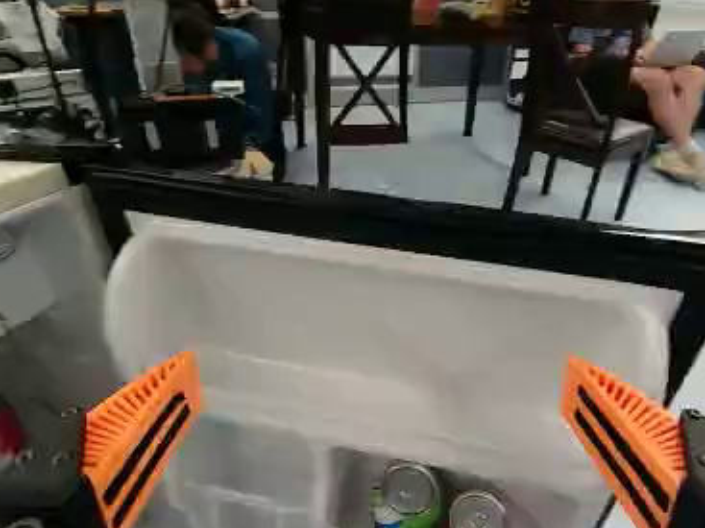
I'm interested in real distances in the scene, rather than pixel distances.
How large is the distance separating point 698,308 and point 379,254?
0.20m

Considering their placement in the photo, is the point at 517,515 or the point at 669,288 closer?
the point at 669,288

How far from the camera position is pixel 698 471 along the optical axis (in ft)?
0.35

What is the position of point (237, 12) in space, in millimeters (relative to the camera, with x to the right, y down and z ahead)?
(-649, -1441, 2675)

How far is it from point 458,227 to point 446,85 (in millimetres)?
3848

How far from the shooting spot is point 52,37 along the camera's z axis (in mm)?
2091

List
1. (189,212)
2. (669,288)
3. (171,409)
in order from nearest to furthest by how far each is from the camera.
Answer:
(171,409) → (669,288) → (189,212)

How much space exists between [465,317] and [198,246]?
202 millimetres

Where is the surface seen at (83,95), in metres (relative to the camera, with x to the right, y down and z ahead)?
(-1.245, -0.789, 2.233)

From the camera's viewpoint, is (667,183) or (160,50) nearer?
(160,50)

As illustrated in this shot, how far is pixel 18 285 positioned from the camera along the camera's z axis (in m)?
0.45

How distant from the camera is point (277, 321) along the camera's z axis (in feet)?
1.19

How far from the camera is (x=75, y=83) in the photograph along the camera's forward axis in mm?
2182

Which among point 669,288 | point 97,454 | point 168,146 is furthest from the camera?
point 168,146

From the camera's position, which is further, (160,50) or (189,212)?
(160,50)

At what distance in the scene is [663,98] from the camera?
240.6cm

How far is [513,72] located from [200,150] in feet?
11.03

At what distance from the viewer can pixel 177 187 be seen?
0.34m

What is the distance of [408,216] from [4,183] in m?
0.28

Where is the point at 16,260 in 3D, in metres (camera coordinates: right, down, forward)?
(-0.306, -0.003, 0.443)

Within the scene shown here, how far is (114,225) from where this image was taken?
1.249 feet

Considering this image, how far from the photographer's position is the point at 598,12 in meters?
1.43

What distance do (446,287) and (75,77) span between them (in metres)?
2.44
